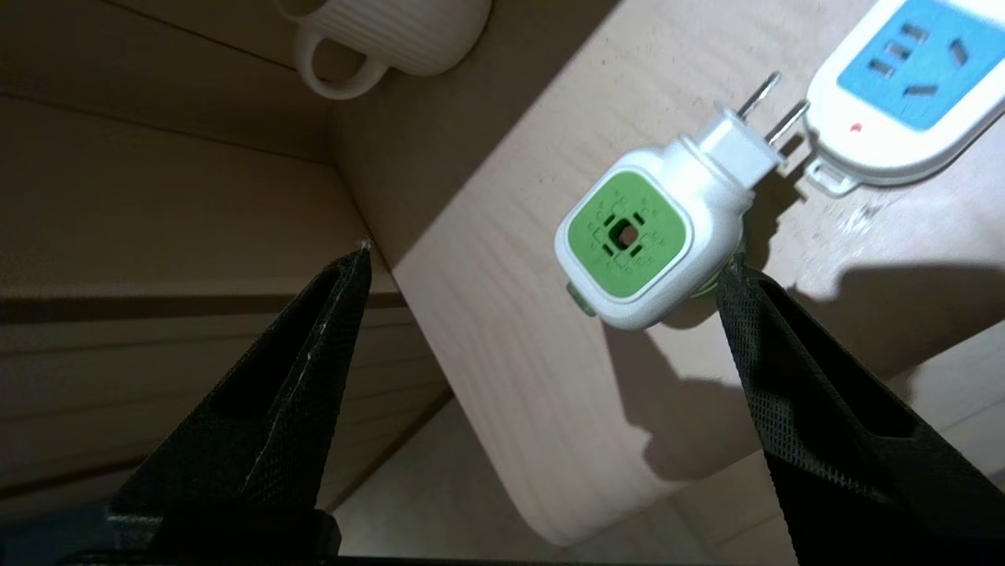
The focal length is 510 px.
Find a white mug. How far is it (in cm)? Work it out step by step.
Pixel: (413, 36)
Opposite edges: (295, 49), (469, 49)
Size in pixels = 469 − 295 = 174 px
Actual size ≈ 9.9 cm
Distance from the camera = focal length × actual size / size in pixels = 510 × 9.9 / 174 = 29.0 cm
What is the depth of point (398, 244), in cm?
35.9
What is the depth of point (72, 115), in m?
0.266
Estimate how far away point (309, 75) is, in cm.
29.3
